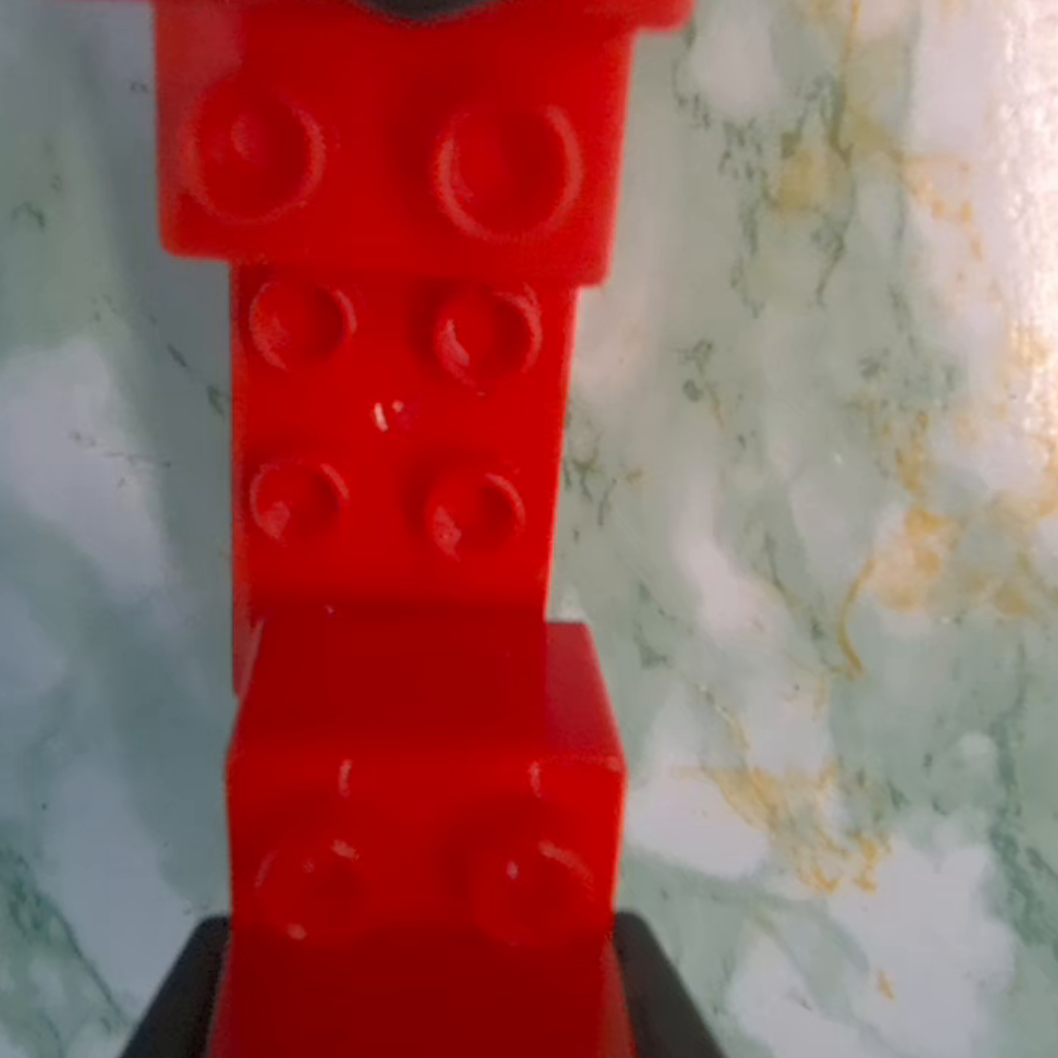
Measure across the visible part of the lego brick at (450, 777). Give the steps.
True span ≈ 2.9 cm
Opposite edges: (226, 774), (623, 780)
Span in pixels = √((623 - 226)² + (780 - 774)²) = 397 px
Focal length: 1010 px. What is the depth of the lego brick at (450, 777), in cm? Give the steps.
Depth = focal length × true span / span in pixels = 1010 × 2.9 / 397 = 7.4 cm
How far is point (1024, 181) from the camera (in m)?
0.121
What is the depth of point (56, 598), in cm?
14.8
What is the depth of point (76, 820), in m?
0.160
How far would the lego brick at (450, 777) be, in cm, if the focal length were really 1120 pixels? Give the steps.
Depth = focal length × true span / span in pixels = 1120 × 2.9 / 397 = 8.2 cm
